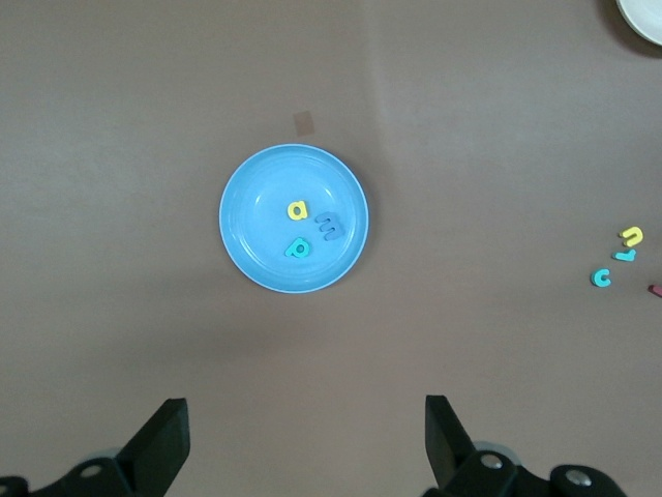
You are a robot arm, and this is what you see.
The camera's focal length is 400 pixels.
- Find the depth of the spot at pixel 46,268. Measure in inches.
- 22.5 inches.
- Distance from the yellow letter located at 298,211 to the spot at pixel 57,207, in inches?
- 13.4 inches.
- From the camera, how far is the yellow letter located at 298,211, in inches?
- 21.6 inches.
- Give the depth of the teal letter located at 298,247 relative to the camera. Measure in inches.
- 21.8 inches.
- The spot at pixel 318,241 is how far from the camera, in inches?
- 21.8 inches.
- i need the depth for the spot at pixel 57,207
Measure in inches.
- 22.0 inches.
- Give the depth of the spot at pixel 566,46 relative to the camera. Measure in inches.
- 20.1 inches.
